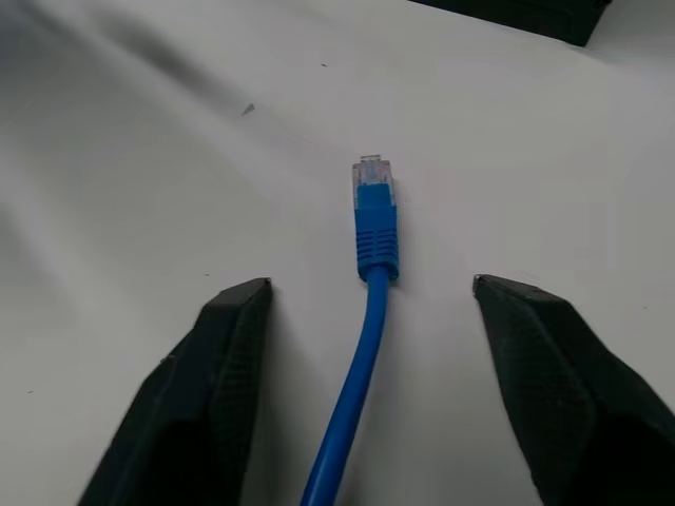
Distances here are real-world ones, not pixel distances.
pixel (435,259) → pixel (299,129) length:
2.6 inches
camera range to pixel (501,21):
7.1 inches
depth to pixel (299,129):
5.5 inches
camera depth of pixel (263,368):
3.6 inches
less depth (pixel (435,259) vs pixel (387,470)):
pixel (387,470)
